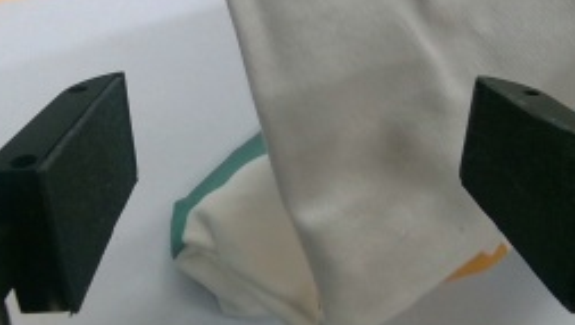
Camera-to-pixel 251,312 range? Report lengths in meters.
0.251 metres from the camera.
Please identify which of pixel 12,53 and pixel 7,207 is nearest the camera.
It's pixel 7,207.
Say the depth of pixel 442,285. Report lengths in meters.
It's 0.297 metres away.
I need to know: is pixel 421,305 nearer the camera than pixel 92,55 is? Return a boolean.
True
